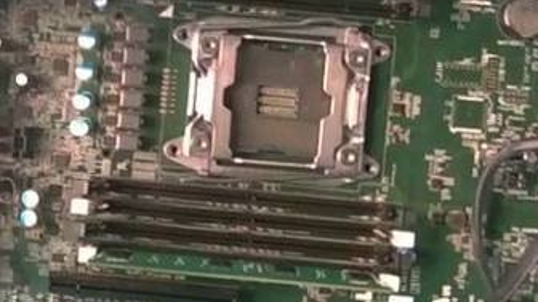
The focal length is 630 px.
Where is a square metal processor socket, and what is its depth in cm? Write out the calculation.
Location: (277, 99)
Endpoints: (190, 95), (368, 104)
Span in the image = √((368 − 190)² + (104 − 95)²) = 178 px
Actual span ≈ 8.5 cm
Distance = focal length × actual span / span in the image = 630 × 8.5 / 178 = 30.1 cm
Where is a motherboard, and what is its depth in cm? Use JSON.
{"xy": [245, 111], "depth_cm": 30.4}
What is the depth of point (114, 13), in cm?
30.9
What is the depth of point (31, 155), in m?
0.309
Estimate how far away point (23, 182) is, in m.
0.310
